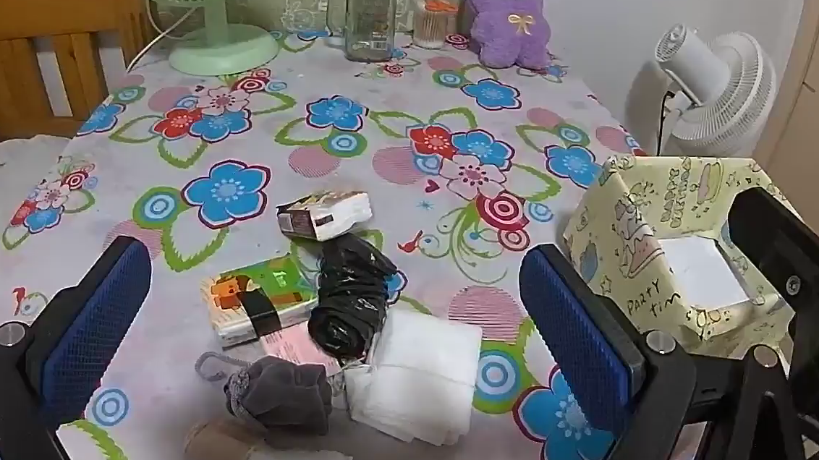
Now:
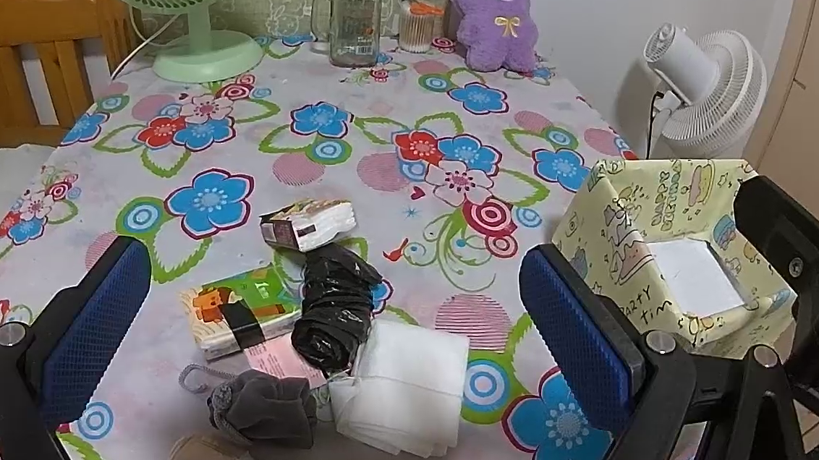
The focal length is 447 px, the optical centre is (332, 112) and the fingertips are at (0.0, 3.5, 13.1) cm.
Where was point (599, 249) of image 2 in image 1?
[609, 244]
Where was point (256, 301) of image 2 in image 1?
[274, 289]
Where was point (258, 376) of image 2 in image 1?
[276, 362]
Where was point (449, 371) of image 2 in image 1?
[462, 361]
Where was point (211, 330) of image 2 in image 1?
[229, 317]
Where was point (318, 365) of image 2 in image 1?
[334, 353]
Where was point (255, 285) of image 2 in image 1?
[272, 274]
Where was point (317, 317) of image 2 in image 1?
[334, 305]
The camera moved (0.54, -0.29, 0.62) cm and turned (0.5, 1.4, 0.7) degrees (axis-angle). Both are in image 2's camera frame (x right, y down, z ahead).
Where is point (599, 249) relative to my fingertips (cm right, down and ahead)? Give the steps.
Match in image 1: (609, 244)
Lens distortion: too large to triangulate
Depth by eye ≈ 25.6 cm
Right of the camera ≈ 18.3 cm
Down from the camera ≈ 9.4 cm
Offset = (right, down, depth) - fingertips = (18.3, 9.4, 25.6) - (0.0, 3.5, 13.1) = (18.3, 5.9, 12.5) cm
Is that point where the fingertips would close? no
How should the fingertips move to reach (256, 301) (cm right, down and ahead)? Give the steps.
Match in image 1: (274, 289)
Lens distortion: small
With the camera's turn undone = (274, 289) rotated by (-0.5, -1.4, -0.7) degrees = (265, 295)
Shift in x = 265 - 256 = 9 px, too small to triangulate
Depth by eye ≈ 26.4 cm
Right of the camera ≈ -4.9 cm
Down from the camera ≈ 12.0 cm
Offset = (right, down, depth) - fingertips = (-4.9, 12.0, 26.4) - (0.0, 3.5, 13.1) = (-4.9, 8.5, 13.3) cm
Is that point where the fingertips would close? no
